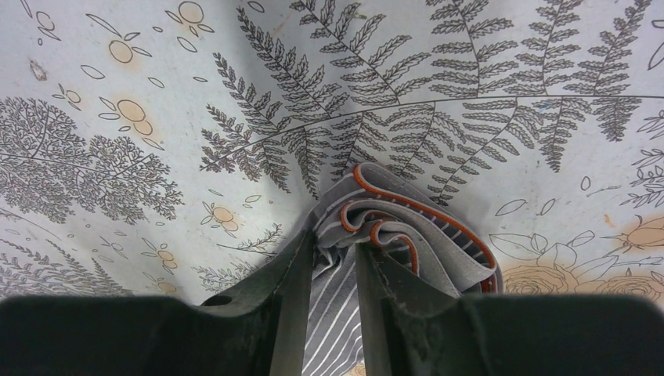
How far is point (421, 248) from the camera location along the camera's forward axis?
144 millimetres

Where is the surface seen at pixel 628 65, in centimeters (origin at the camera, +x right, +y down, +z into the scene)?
(8.3, -3.6, 9.5)

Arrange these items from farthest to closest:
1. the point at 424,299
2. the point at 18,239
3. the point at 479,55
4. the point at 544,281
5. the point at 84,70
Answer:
the point at 18,239 > the point at 544,281 > the point at 84,70 > the point at 479,55 > the point at 424,299

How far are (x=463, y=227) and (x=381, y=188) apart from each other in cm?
3.8

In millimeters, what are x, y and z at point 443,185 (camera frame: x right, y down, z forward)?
(42, -3, 133)

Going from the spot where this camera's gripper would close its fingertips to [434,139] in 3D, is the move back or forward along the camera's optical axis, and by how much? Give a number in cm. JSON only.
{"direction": "back", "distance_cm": 2.9}

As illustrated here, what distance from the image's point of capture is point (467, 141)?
11.9cm

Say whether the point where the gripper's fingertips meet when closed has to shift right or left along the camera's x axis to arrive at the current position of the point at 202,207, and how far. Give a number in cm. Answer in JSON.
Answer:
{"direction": "left", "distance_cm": 6.4}

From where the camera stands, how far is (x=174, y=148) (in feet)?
0.47

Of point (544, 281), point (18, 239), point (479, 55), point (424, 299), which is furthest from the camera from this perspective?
point (18, 239)

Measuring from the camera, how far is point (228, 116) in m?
0.13

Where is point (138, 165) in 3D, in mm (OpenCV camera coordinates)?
(-90, -12, 154)

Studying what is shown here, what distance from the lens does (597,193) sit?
0.12m

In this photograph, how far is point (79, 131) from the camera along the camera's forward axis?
0.15 metres

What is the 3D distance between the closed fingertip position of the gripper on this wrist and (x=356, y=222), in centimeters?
1.4

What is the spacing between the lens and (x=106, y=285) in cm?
23.7

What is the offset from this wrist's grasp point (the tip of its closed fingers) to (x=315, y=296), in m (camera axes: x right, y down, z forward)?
(-0.009, 0.034, 0.021)

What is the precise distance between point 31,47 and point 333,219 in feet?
0.43

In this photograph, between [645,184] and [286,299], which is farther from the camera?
[645,184]

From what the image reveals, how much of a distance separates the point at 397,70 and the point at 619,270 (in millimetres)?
132

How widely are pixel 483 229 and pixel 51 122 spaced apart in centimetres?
19.3

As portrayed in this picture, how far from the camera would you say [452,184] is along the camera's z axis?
132mm

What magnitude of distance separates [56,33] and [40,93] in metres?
0.03

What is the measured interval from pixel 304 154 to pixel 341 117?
2.3cm

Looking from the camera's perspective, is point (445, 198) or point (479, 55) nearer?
point (479, 55)

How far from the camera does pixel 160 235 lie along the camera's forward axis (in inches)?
7.35

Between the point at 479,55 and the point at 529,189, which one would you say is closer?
the point at 479,55
